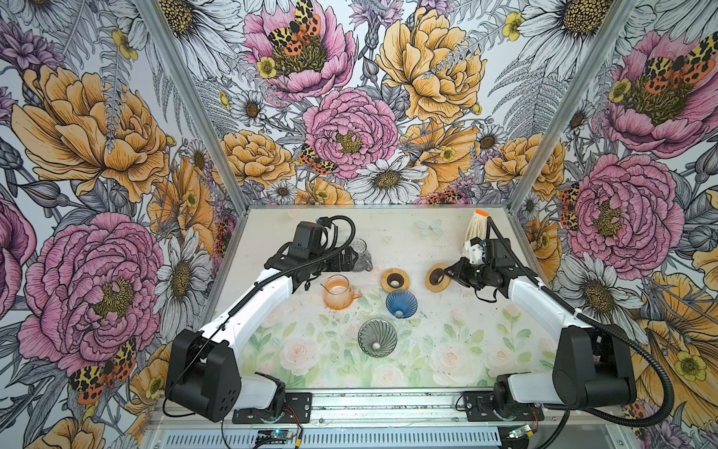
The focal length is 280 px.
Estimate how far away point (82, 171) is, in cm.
56.2
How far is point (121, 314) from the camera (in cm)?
65.7
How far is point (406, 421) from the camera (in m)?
0.746
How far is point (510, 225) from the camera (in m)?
1.198
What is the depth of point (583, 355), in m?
0.433
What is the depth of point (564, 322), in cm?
47.7
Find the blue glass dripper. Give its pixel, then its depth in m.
(398, 302), 0.909 m
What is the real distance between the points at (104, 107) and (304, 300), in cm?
70.2
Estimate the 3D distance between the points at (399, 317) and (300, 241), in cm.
45.0
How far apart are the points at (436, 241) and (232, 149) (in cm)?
85.1
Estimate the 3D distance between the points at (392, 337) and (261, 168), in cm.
81.0
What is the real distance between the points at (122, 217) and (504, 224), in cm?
127.0
